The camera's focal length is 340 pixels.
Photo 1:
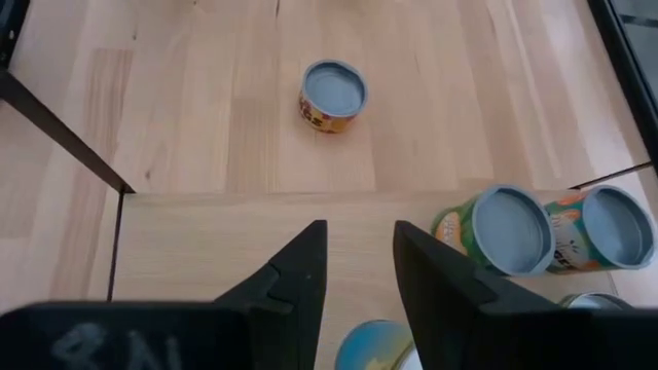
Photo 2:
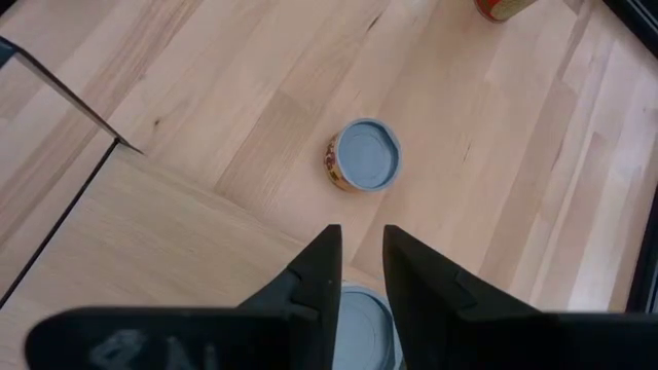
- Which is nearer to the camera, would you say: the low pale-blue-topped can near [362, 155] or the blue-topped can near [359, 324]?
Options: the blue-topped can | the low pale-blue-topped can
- the blue-topped can
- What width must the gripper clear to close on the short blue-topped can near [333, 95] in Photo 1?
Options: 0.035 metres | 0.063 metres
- 0.063 metres
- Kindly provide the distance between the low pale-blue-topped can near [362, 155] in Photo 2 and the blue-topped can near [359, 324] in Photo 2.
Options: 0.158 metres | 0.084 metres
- 0.158 metres
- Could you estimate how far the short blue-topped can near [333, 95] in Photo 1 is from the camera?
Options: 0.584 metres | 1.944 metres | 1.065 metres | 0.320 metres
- 0.320 metres
